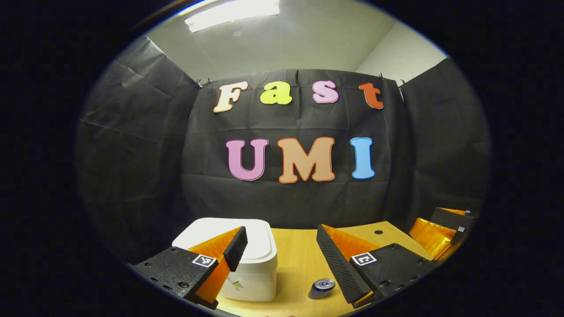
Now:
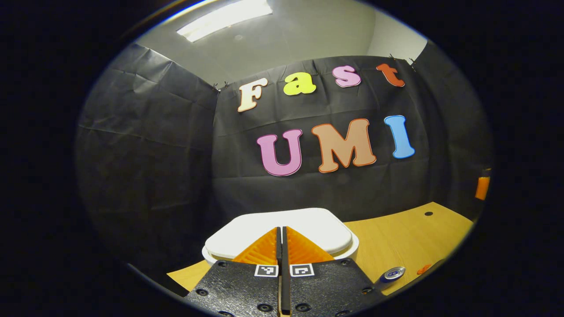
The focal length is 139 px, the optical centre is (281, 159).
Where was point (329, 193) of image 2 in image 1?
[286, 202]
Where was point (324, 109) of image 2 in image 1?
[294, 123]
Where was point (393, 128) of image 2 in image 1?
[357, 150]
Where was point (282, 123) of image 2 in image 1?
[251, 130]
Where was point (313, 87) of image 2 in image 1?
[289, 99]
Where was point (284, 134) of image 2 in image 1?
[252, 142]
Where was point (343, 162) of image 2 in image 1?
[302, 175]
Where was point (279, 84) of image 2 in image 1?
[258, 91]
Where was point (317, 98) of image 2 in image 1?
[290, 111]
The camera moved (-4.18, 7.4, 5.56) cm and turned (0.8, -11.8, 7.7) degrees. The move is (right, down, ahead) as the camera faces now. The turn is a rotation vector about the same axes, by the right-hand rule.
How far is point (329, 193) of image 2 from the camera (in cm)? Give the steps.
Same point in image 1: (286, 202)
Lens distortion: too large to triangulate
Depth by eye ≈ 74.7 cm
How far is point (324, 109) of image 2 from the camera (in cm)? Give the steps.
Same point in image 1: (294, 123)
Lens distortion: too large to triangulate
Depth by eye ≈ 75.9 cm
